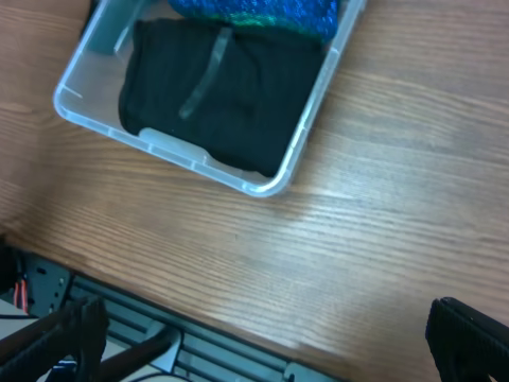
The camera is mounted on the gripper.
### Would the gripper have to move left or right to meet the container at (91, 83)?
left

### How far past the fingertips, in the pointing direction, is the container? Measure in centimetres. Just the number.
34.2

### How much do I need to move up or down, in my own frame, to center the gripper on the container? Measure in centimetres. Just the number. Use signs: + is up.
1.8

